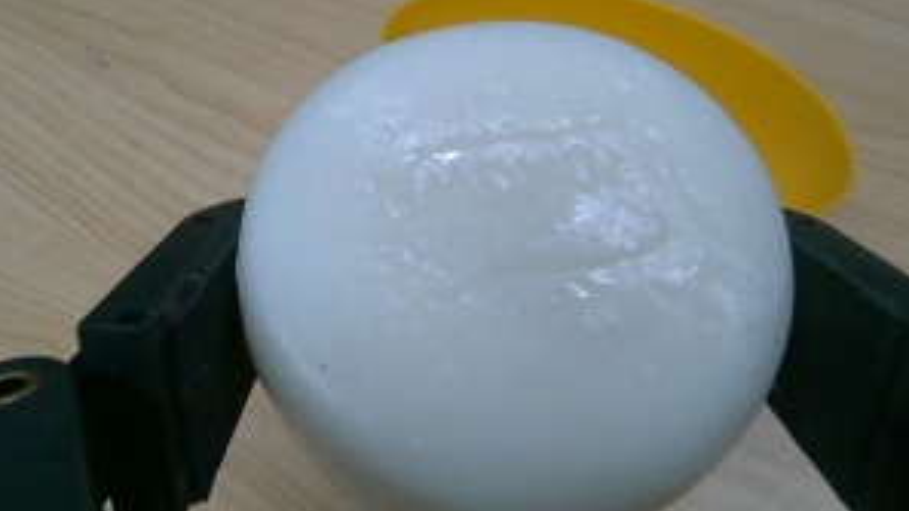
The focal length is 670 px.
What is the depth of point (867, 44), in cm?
25.7
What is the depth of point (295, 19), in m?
0.283
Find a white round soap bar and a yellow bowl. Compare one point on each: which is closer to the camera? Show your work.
White round soap bar: pixel (515, 258), depth ≈ 7.1 cm
Yellow bowl: pixel (781, 111), depth ≈ 17.1 cm
Compare the depths: 7.1 < 17.1
Answer: white round soap bar
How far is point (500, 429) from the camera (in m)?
0.065
